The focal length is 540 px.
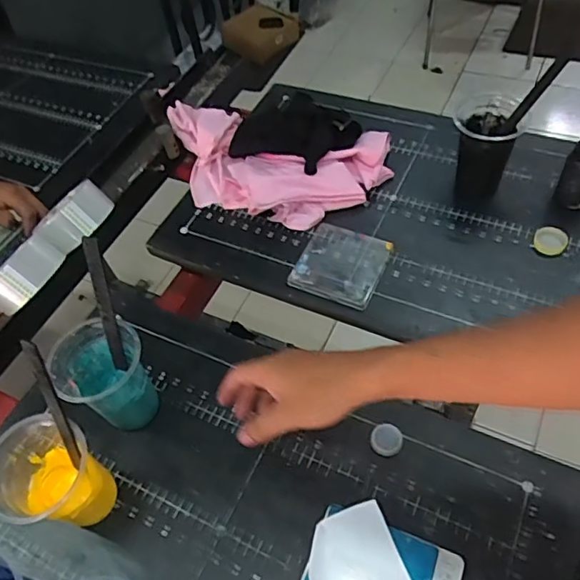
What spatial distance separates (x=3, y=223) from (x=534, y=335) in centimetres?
69.4

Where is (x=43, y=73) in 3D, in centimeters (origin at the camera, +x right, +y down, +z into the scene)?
(-48.0, -42.1, 105.0)

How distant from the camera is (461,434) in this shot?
21.35 inches

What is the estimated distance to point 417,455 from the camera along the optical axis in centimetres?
54.0

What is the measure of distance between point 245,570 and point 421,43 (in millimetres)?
2362

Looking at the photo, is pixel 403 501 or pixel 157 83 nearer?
pixel 403 501

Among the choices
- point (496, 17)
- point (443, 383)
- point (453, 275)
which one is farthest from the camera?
point (496, 17)

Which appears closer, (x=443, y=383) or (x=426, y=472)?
(x=443, y=383)

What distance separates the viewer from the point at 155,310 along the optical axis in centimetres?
66.9

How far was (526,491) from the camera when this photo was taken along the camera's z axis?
50.6cm

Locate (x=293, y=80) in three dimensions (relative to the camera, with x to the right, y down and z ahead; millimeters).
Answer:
(18, -952, 2452)

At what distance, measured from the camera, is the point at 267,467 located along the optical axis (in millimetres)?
551

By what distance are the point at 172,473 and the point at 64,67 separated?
2.830 feet

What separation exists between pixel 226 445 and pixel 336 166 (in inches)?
15.89

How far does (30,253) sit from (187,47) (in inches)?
82.50

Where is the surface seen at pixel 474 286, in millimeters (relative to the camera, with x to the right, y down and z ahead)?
(220, -4, 644)

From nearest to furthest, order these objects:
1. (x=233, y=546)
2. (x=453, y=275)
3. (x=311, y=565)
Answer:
1. (x=311, y=565)
2. (x=233, y=546)
3. (x=453, y=275)

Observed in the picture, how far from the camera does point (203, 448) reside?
1.880ft

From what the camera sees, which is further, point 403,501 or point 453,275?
point 453,275

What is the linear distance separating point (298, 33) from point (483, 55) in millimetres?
893

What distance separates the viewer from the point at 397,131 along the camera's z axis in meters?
0.822

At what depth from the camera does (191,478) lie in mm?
555

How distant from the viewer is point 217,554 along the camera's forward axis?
0.509 meters
